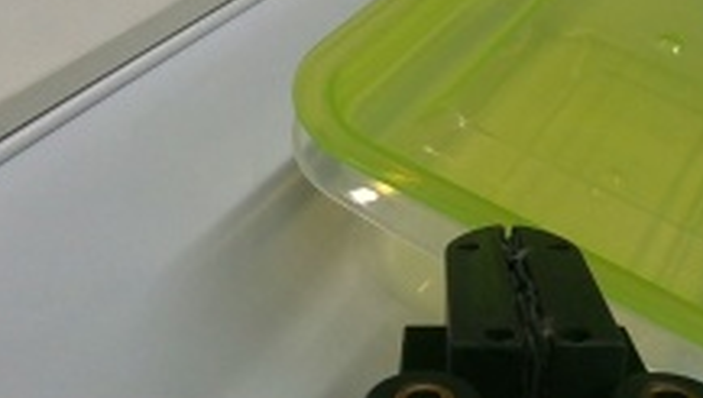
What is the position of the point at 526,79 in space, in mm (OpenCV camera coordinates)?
(53, -36, 210)

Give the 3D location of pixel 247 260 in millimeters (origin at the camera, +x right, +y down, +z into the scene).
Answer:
(-24, 15, 168)

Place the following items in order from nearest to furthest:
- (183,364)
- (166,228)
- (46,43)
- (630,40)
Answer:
1. (183,364)
2. (166,228)
3. (46,43)
4. (630,40)

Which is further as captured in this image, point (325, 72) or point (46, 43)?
point (46, 43)

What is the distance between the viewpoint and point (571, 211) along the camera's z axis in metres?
0.178

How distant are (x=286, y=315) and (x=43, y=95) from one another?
3.38 inches

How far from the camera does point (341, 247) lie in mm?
171

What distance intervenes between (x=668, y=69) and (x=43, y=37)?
0.590ft

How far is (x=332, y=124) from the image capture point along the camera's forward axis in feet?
0.508

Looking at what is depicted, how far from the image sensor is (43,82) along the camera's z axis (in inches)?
7.38

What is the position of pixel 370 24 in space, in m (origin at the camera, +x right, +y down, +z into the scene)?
(0.006, -0.043, 0.182)

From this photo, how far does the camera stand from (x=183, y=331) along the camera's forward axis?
0.507ft

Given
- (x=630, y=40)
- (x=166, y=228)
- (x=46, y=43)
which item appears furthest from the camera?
(x=630, y=40)

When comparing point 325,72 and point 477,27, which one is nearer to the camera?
point 325,72

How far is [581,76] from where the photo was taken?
8.39 inches

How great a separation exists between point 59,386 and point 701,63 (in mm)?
201

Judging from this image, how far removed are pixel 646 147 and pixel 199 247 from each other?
12.5 cm

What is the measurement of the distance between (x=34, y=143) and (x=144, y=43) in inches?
1.61

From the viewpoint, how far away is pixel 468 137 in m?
0.195

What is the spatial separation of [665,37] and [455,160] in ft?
0.305

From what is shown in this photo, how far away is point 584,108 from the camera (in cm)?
20.5

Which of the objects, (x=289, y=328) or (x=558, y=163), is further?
(x=558, y=163)

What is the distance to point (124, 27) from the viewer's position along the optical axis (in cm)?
20.2
